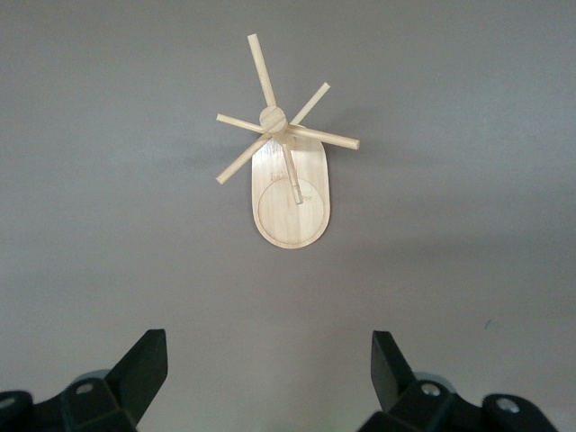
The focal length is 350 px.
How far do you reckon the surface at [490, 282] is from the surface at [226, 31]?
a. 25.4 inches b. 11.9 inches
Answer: a
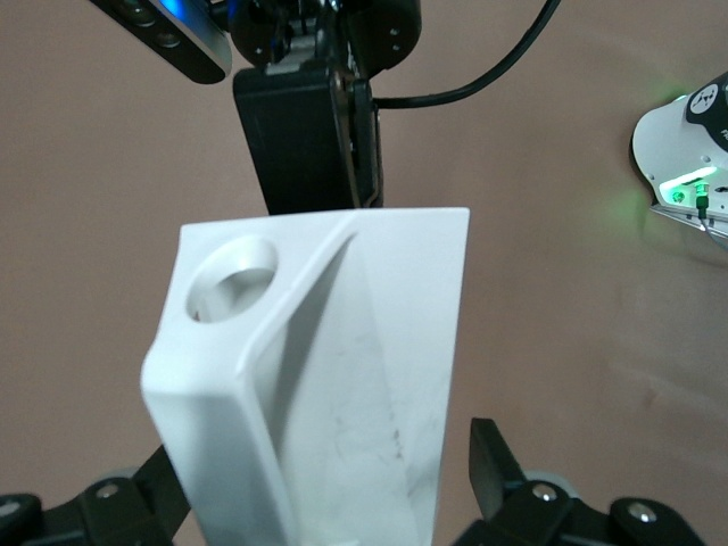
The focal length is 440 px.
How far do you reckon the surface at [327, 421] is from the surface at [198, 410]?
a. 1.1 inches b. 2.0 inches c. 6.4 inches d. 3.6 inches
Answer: b
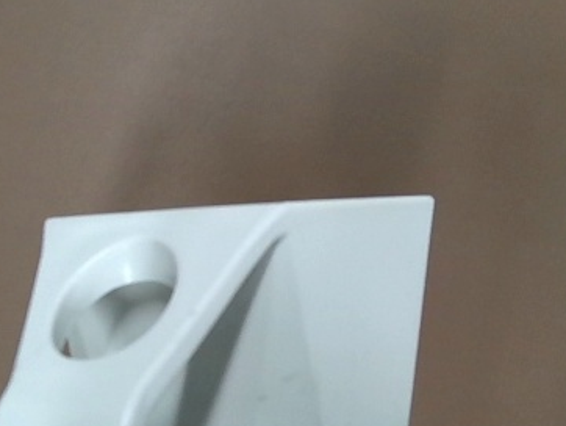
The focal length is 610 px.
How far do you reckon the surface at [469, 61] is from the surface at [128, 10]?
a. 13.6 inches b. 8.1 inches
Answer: a
